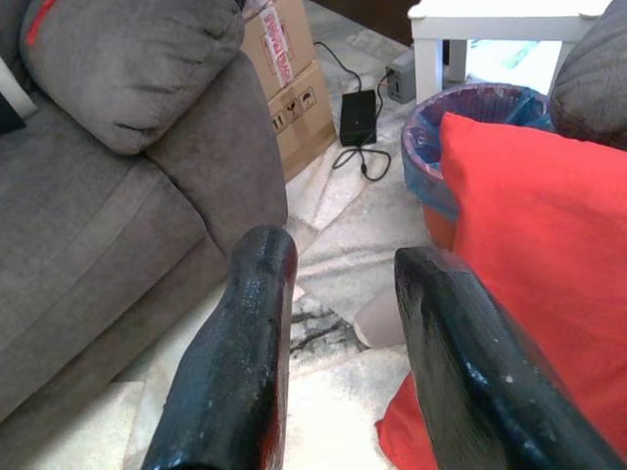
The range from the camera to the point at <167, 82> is 53 centimetres.
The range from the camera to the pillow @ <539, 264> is 31 centimetres.
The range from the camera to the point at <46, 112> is 72 centimetres.
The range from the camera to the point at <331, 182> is 104 centimetres.
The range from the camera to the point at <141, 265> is 63 centimetres.
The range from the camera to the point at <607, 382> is 30 centimetres.
